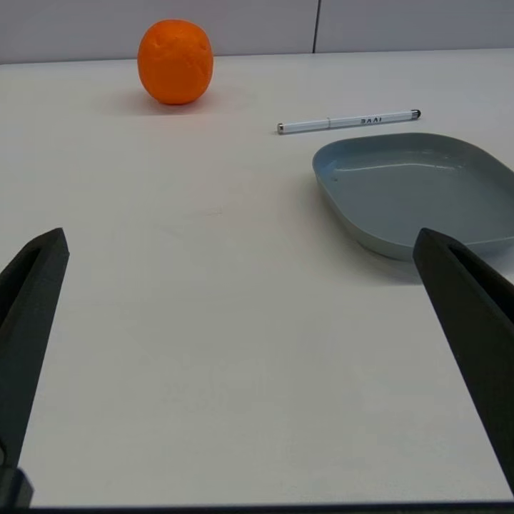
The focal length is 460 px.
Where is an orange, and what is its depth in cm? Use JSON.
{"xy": [175, 48], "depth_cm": 41.8}
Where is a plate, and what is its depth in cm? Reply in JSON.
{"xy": [407, 183], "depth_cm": 33.6}
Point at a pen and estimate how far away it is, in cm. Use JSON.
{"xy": [324, 123], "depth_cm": 41.5}
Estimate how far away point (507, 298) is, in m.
0.092
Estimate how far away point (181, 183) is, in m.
0.353
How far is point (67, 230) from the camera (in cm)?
31.4
